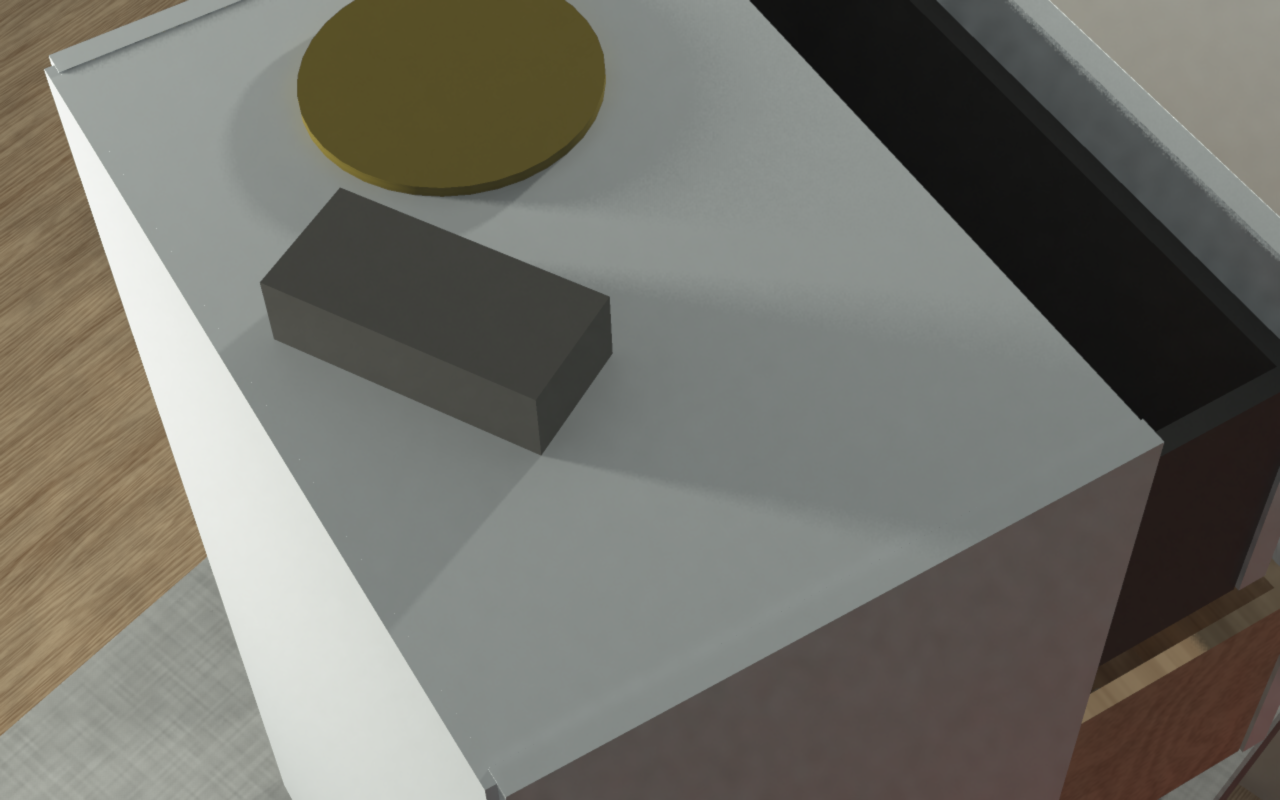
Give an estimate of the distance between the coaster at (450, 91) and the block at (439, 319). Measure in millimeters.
around 114 millimeters
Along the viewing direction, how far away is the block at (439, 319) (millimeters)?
around 590 millimeters
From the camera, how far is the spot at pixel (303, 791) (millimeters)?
around 1005 millimeters
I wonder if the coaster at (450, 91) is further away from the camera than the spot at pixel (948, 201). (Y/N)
N
